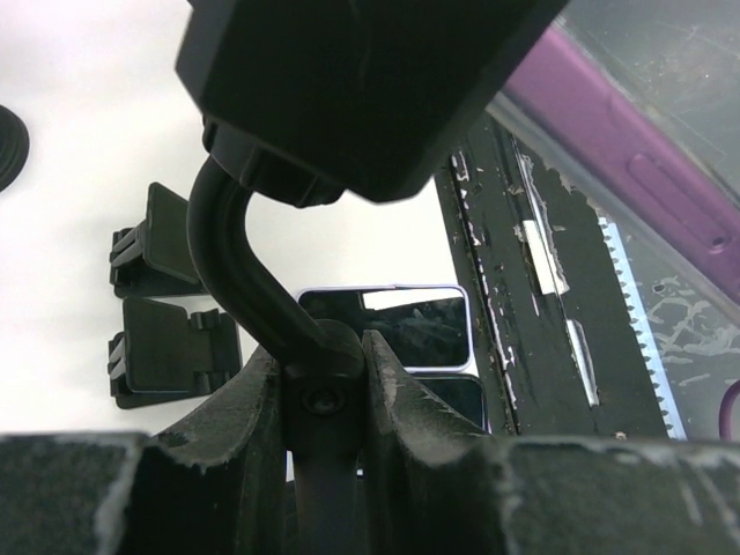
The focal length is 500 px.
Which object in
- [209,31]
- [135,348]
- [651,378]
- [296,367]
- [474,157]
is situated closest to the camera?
[209,31]

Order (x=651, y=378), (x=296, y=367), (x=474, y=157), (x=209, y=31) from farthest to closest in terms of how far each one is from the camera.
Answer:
(x=474, y=157) → (x=651, y=378) → (x=296, y=367) → (x=209, y=31)

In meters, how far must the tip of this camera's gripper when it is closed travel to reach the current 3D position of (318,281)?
0.31

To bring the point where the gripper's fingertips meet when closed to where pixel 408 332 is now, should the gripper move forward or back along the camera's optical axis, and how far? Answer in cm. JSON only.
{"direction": "forward", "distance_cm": 28.5}

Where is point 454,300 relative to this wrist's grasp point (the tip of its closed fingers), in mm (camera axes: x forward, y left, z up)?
(292, -86, -1)

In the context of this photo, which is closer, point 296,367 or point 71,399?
point 296,367

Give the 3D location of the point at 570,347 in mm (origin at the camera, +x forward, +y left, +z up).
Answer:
(433, -168, -59)

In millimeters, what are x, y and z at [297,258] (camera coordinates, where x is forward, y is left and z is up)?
(460, 68, 18)

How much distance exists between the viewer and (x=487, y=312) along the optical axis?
44.7 cm

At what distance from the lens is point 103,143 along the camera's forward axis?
1.628ft

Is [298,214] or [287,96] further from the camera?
[298,214]

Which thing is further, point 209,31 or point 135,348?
point 135,348

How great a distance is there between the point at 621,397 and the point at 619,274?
105mm

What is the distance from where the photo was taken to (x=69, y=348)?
0.44m

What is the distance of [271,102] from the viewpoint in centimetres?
6.7

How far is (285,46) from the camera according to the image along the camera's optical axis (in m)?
0.06

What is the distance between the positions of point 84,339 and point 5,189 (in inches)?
7.51

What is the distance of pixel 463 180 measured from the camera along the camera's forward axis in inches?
18.81

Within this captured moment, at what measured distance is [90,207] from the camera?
1.568 feet

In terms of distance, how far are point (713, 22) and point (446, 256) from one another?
1.181 ft

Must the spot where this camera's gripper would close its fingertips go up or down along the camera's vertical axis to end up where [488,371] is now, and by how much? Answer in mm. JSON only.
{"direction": "down", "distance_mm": 61}

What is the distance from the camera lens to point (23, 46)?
53.1cm

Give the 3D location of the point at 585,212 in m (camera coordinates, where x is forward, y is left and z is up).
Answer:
(0.464, -0.193, 0.059)

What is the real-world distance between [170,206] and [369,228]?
177 millimetres

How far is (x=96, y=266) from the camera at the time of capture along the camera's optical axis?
0.46 m

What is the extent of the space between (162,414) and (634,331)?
16.12 inches

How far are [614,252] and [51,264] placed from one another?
52.4cm
